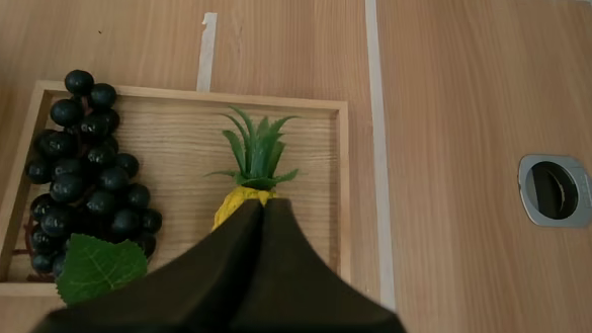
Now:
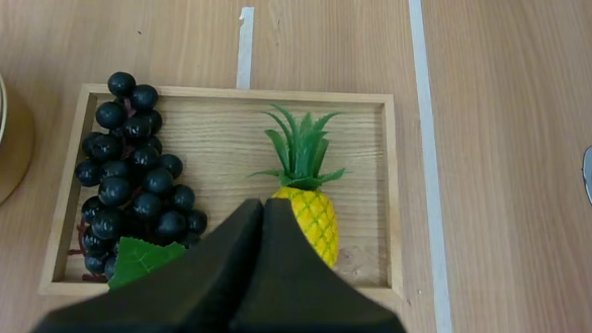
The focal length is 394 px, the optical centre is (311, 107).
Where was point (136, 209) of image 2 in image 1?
[89, 206]
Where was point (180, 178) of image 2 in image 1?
[136, 177]
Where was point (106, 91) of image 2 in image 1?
[62, 89]
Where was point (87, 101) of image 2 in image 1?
[41, 98]
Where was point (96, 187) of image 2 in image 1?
[47, 185]
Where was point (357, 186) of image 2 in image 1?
[311, 188]
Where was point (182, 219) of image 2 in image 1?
[136, 217]
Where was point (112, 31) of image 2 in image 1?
[71, 30]
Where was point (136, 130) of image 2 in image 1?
[92, 128]
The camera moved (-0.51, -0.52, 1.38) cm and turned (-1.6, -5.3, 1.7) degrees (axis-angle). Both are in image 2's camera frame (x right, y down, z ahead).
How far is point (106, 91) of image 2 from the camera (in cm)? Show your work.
Same point in image 1: (62, 89)
Lens distortion: small
Corrected for the turn = (62, 89) rotated by (1.6, 5.3, -1.7) degrees = (109, 86)
Shift in y = 86 - 91 = -5 px, too small to triangulate
Depth by eye ≈ 32.3 cm
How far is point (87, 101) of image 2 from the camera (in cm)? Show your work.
Same point in image 1: (41, 98)
Lens distortion: small
Corrected for the turn = (41, 98) rotated by (1.6, 5.3, -1.7) degrees = (91, 95)
Shift in y = 95 - 101 = -6 px, too small to triangulate
Depth by eye ≈ 31.9 cm
